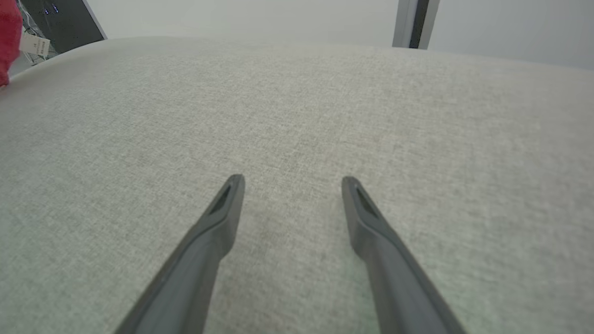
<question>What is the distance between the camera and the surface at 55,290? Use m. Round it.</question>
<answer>Roughly 0.10 meters.</answer>
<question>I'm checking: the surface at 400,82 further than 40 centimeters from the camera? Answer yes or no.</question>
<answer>No.</answer>
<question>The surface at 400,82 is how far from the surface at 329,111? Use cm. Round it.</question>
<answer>Roughly 7 centimeters.</answer>
